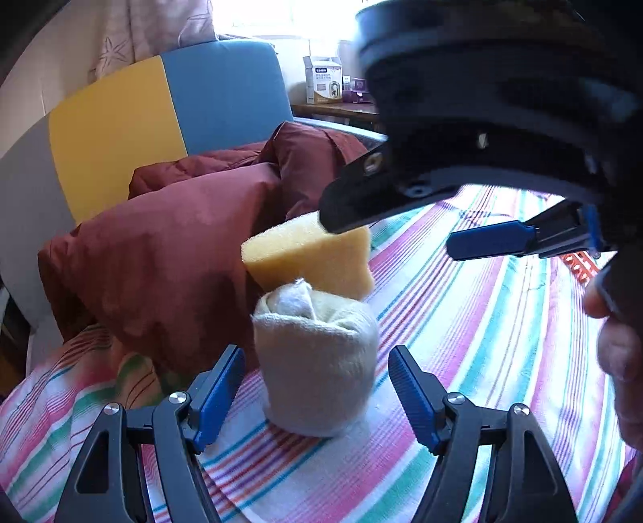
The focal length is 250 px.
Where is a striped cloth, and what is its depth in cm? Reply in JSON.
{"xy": [503, 329], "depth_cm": 15.9}
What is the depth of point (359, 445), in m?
0.113
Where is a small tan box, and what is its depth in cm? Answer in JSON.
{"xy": [322, 69], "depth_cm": 76.1}
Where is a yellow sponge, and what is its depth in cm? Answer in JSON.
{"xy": [295, 249], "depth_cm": 11.3}
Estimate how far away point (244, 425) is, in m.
0.120
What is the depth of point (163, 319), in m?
0.110
